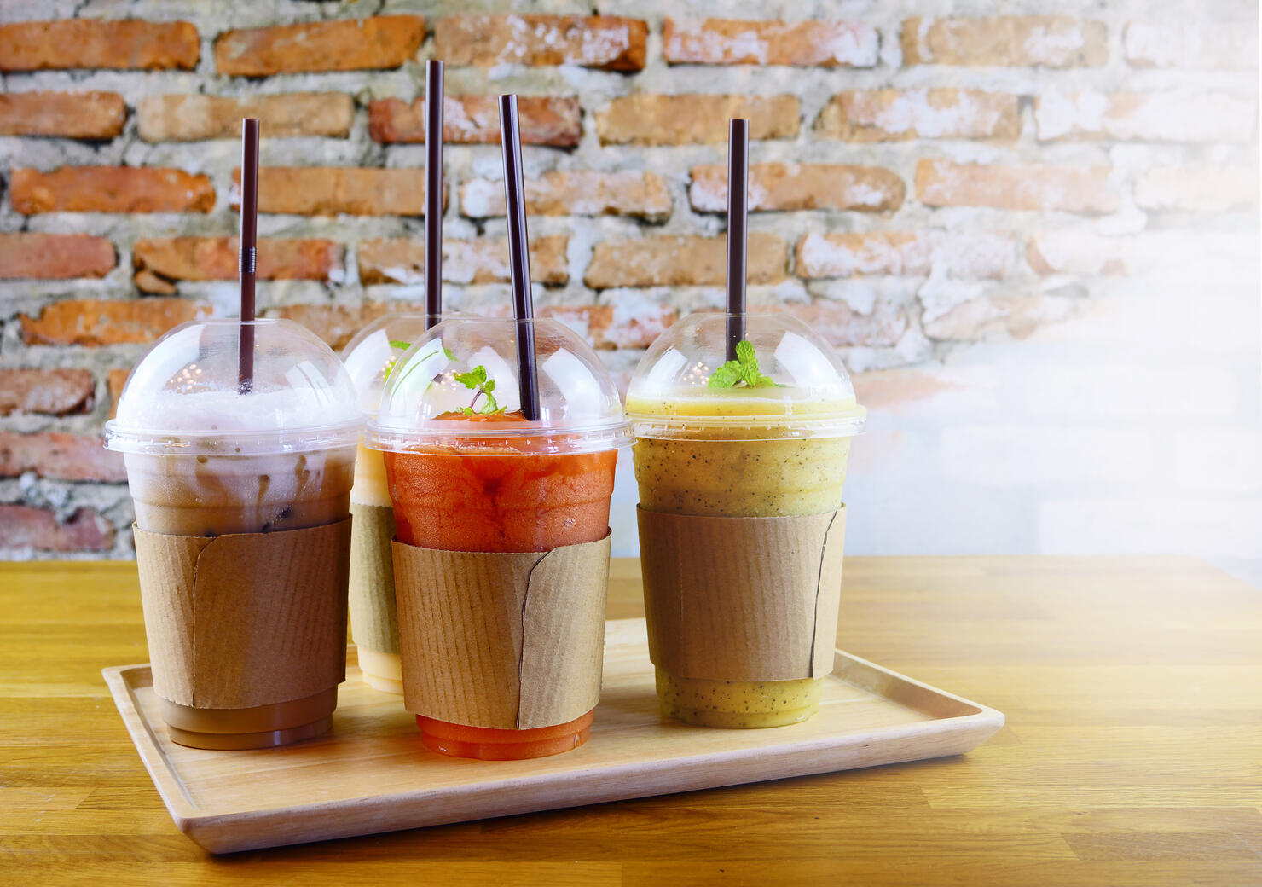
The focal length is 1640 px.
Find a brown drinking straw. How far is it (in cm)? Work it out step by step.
Pixel: (520, 257)
Edge pixels: (507, 95), (530, 420)
Size in pixels = sqrt((530 - 507)^2 + (420 - 95)^2) = 326 px
Real size: about 12.6 cm
Distance from the camera = focal length * real size / size in pixels = 1640 * 12.6 / 326 = 63.4 cm
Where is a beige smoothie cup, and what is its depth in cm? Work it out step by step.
Pixel: (242, 528)
Edge pixels: (235, 320), (250, 747)
Size in pixels = sqrt((250 - 235)^2 + (747 - 320)^2) = 427 px
Real size: about 16.4 cm
Distance from the camera = focal length * real size / size in pixels = 1640 * 16.4 / 427 = 63.0 cm
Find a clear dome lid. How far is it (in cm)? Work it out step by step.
Pixel: (492, 392)
Edge pixels: (384, 392), (616, 395)
Size in pixels = sqrt((616 - 384)^2 + (395 - 392)^2) = 232 px
Real size: about 9.0 cm
Distance from the camera = focal length * real size / size in pixels = 1640 * 9.0 / 232 = 63.6 cm
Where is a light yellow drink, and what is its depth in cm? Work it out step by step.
Pixel: (743, 471)
Edge pixels: (728, 724), (743, 315)
Size in pixels = sqrt((743 - 728)^2 + (724 - 315)^2) = 409 px
Real size: about 16.4 cm
Distance from the camera = focal length * real size / size in pixels = 1640 * 16.4 / 409 = 65.8 cm
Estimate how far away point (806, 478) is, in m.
0.656
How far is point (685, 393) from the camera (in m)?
0.663
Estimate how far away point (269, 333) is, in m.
0.649
